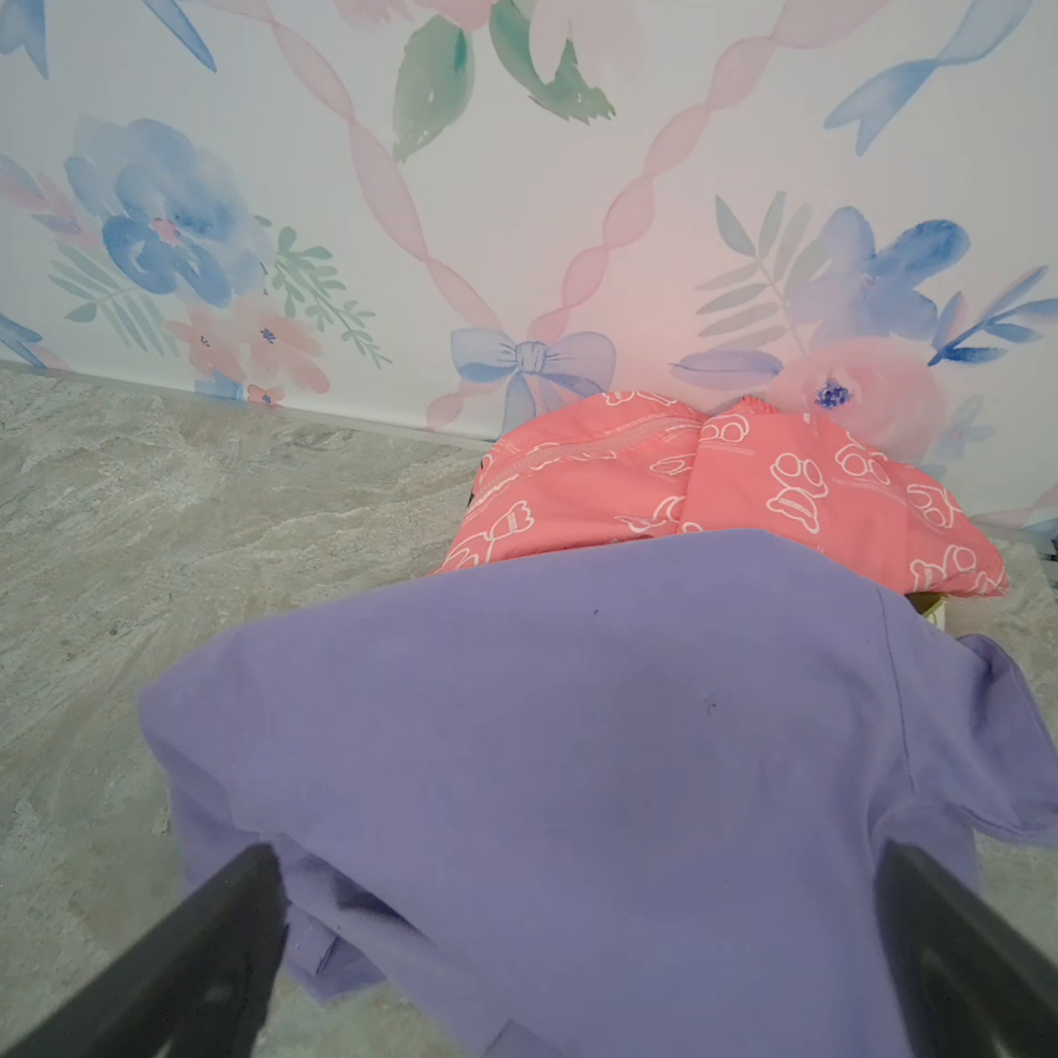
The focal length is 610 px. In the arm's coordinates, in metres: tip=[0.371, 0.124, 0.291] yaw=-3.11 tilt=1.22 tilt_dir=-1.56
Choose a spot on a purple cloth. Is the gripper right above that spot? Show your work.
Purple cloth: pixel (606, 738)
Where the gripper would land: (546, 1028)
Gap right in the image ≈ 0.021 m
Gap up in the image ≈ 0.090 m
Image right, in the arm's axes = (cos(yaw), sin(yaw)) = (cos(-3.11), sin(-3.11)) = (-1.000, -0.032)
Image up, in the arm's axes = (-sin(yaw), cos(yaw)) = (0.032, -1.000)
Move = gap right × image right + gap up × image up = 0.021 × (-1.000, -0.032) + 0.090 × (0.032, -1.000) = (-0.018, -0.091) m
Target = tip + move = (0.371, 0.124) + (-0.018, -0.091) = (0.353, 0.033) m
Distance to move = √((-0.018)² + (-0.091)²) = 0.093 m
Lined up (within 0.02 m)? 0.093 ≥ 0.02, so no
